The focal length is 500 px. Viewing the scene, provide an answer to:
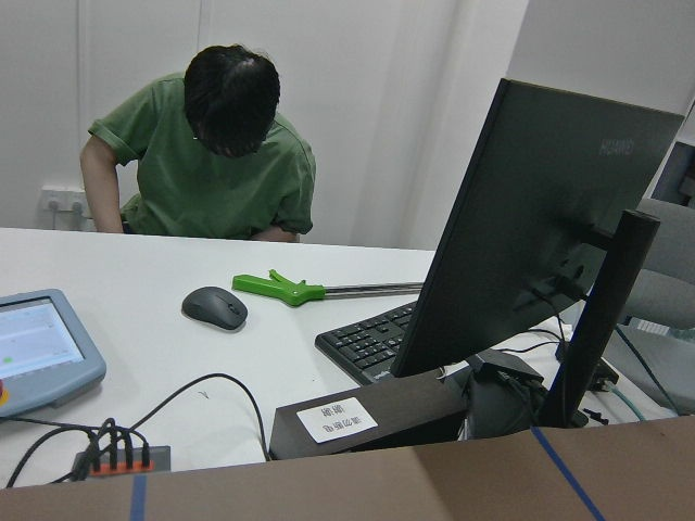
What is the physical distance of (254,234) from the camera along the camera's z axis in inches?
54.01

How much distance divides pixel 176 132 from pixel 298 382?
0.80 m

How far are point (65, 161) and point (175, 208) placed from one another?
1.01 m

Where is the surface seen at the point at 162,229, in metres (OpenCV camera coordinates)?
(-0.491, -0.077, 1.323)

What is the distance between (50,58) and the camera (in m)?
1.83

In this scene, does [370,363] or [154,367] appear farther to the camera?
[370,363]

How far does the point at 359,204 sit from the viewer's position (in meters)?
2.52

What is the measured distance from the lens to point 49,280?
80.6cm

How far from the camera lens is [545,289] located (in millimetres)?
661

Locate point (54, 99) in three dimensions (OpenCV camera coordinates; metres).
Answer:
(-1.112, -0.604, 1.895)

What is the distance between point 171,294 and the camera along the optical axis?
842 millimetres

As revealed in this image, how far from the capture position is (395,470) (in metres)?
0.47

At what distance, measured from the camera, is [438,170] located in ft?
6.78

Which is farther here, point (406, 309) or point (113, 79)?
point (113, 79)

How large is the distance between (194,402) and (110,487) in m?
0.24

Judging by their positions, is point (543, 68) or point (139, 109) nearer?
point (139, 109)

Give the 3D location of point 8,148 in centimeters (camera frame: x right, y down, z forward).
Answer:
(-130.4, -42.4, 191.4)

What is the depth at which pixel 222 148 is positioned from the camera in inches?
42.11

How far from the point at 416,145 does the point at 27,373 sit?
183.6 cm

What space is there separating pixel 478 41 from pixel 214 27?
3.335 ft

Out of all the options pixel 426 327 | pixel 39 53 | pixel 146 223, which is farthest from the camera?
pixel 39 53

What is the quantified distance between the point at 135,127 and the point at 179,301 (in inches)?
24.56

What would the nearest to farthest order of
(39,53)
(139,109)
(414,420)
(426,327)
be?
(426,327) → (414,420) → (139,109) → (39,53)
